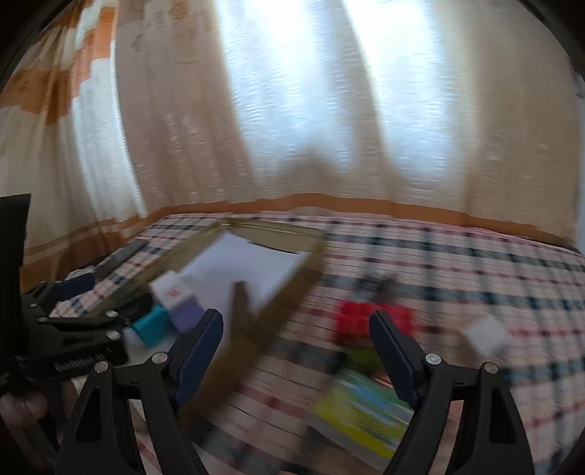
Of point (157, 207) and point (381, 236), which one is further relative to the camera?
point (157, 207)

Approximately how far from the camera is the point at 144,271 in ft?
0.850

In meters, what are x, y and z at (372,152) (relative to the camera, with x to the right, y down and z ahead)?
(0.131, -0.168, 0.336)

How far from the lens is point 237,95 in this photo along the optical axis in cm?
33.9

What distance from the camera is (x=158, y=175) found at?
54.4 centimetres

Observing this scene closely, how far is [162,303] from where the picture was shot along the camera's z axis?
0.728ft

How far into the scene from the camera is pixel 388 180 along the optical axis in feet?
1.184

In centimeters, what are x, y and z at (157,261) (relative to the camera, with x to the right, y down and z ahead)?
(-19.5, 1.4, 27.5)

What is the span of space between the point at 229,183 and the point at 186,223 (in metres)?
0.159

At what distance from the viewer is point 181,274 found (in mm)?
309

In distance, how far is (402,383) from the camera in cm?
6.8

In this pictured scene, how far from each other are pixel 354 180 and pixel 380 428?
377 millimetres

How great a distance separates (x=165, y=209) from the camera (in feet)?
2.019

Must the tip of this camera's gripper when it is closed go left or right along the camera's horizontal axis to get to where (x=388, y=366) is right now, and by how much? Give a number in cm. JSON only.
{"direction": "right", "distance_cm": 3.9}

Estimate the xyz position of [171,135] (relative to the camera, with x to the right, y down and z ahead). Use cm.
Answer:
(-31.7, -29.9, 45.7)

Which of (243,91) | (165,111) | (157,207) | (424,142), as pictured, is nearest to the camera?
(424,142)

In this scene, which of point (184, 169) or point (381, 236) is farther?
point (184, 169)

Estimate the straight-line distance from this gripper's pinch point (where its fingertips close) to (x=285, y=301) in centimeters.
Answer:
8.1

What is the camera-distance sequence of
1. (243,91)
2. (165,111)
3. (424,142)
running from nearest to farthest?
1. (424,142)
2. (243,91)
3. (165,111)

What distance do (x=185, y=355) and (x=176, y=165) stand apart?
584mm

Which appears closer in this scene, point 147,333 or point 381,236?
point 147,333

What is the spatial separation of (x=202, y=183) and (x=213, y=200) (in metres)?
0.053

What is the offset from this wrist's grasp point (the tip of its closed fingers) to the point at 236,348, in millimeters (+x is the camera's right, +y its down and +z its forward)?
(-45, 36, 25)

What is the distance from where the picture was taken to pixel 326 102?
1.049 ft

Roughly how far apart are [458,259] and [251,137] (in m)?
0.417

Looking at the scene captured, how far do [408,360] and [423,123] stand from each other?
35.3 cm

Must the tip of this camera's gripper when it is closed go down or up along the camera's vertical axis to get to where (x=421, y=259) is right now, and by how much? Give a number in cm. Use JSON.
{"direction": "up", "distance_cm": 2.6}
